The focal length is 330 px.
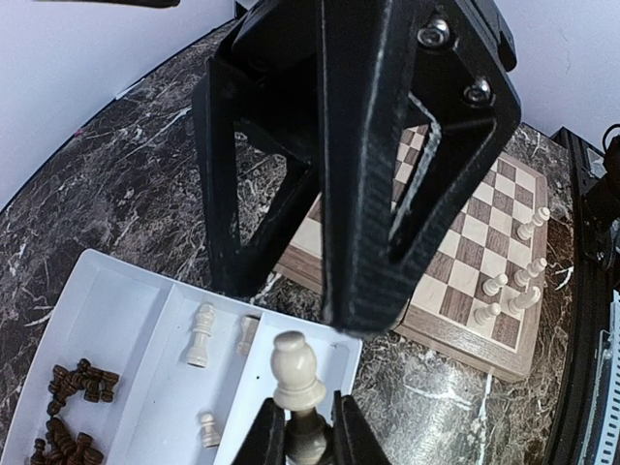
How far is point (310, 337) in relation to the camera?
277 millimetres

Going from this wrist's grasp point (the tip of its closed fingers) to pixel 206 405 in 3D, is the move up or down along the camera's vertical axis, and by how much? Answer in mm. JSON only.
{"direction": "down", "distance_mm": 88}

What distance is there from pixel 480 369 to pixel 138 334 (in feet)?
1.050

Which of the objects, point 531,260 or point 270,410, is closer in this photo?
point 270,410

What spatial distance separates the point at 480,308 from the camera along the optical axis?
0.270 m

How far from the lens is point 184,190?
1.168ft

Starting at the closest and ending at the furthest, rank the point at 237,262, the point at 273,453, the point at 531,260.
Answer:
the point at 273,453 → the point at 237,262 → the point at 531,260

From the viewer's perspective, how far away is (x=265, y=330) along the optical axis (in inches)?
10.65

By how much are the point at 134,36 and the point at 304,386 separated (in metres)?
0.583

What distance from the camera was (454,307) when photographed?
0.275 metres

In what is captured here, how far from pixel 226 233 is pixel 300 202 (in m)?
0.035

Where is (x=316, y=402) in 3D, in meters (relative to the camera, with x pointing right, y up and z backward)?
(0.004, -0.046, -0.082)

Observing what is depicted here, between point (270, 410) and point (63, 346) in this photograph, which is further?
point (63, 346)

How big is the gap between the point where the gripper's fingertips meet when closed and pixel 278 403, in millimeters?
16

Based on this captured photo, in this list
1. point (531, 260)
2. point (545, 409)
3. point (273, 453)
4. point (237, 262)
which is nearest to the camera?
point (273, 453)

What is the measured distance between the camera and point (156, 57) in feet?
1.656

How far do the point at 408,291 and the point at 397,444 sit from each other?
24.2 cm

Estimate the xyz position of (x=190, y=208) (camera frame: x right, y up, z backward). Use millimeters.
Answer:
(-120, 27, -344)

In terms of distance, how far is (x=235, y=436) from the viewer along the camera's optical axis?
0.755 feet

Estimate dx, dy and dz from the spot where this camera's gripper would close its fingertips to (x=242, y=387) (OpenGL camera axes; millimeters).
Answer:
(-48, -64, -142)

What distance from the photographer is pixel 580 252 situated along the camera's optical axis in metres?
0.341

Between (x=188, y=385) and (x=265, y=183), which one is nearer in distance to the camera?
(x=188, y=385)

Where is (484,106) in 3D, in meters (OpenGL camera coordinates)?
(0.046, 0.032, -0.071)

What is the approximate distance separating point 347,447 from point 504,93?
9.4 centimetres

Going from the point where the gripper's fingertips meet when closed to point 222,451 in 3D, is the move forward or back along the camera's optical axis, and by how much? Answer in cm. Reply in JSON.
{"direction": "forward", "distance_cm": 12.5}

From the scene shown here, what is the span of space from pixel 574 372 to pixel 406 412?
0.216 metres

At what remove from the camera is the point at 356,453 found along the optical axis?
2.37 inches
